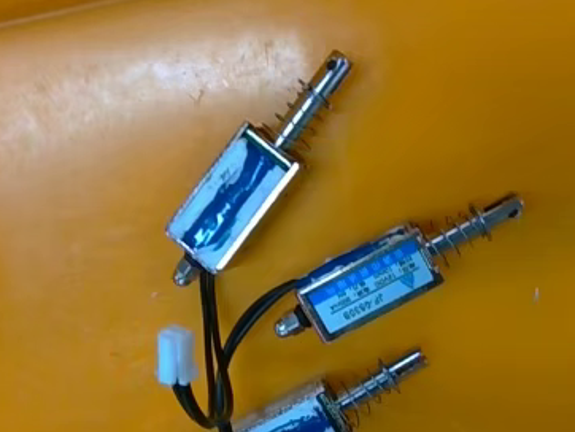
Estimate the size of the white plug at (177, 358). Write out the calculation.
Physical size ≈ 1.4 cm
Opposite edges: (177, 326), (177, 383)
Size in pixels = 383 - 326 = 57 px
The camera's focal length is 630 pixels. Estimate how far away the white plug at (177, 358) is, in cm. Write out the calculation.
Distance from the camera = focal length * physical size / size in pixels = 630 * 1.4 / 57 = 15.5 cm
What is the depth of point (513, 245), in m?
0.146
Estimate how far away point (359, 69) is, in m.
0.139
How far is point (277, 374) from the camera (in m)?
0.156
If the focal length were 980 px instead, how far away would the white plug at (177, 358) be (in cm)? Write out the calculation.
Distance from the camera = focal length * physical size / size in pixels = 980 * 1.4 / 57 = 24.1 cm
